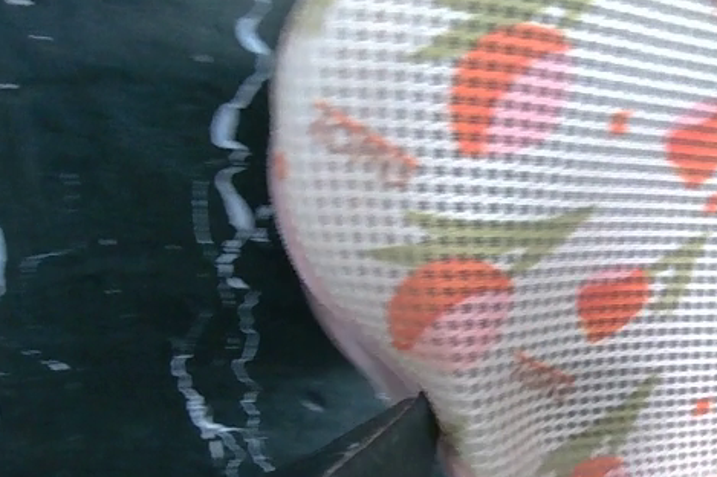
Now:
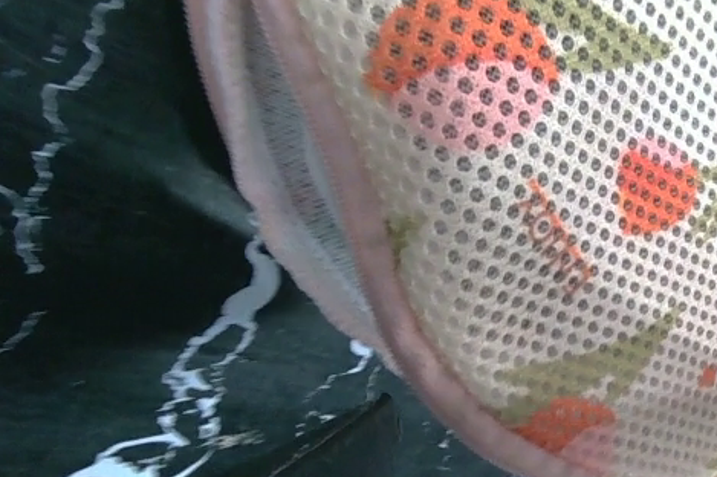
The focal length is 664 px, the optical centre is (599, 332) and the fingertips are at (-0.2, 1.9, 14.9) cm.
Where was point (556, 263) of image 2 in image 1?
[546, 388]
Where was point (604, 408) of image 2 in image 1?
[610, 459]
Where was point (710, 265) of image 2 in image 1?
[678, 330]
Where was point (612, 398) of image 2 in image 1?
[614, 450]
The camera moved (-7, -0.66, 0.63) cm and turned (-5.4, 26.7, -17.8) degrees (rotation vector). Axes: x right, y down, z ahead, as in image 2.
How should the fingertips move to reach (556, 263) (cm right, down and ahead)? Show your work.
In image 1: (546, 388)
Lens distortion: small
Corrected for the turn = (546, 388) rotated by (5.4, -26.7, 17.8) degrees = (194, 253)
Shift in x = 194 - 556 = -362 px
Pixels from centre = 194 - 599 = -405 px
Depth = (focal length * move right - pixels from centre * move ahead) / shift = (664 * (-7) - (-405) * 0.63) / (-362) = (-4648 - (-255.15)) / (-362) = -4392.85 / (-362) = 12.1 cm
Right of the camera = (x - centre x) * depth / focal length = (556 - 599) * 12.1 / 664 = -0.8 cm
Down from the camera = (y - centre y) * depth / focal length = (263 - 332) * 12.1 / 664 = -1.3 cm
From the fingertips = (right, down, depth) - fingertips = (-0.8, -1.3, 12.1) - (-0.2, 1.9, 14.9) = (-0.6, -3.2, -2.8) cm
Between the fingers? no
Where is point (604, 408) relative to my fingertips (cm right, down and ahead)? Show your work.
In image 1: (610, 459)
Lens distortion: small
Corrected for the turn = (610, 459) rotated by (5.4, -26.7, 17.8) degrees = (250, 351)
Shift in x = 250 - 604 = -354 px
Pixels from centre = 250 - 599 = -349 px
Depth = (focal length * move right - pixels from centre * move ahead) / shift = (664 * (-7) - (-349) * 0.63) / (-354) = (-4648 - (-219.87)) / (-354) = -4428.13 / (-354) = 12.5 cm
Right of the camera = (x - centre x) * depth / focal length = (604 - 599) * 12.5 / 664 = 0.1 cm
Down from the camera = (y - centre y) * depth / focal length = (408 - 332) * 12.5 / 664 = 1.4 cm
From the fingertips = (right, down, depth) - fingertips = (0.1, 1.4, 12.5) - (-0.2, 1.9, 14.9) = (0.3, -0.5, -2.4) cm
Between the fingers? no
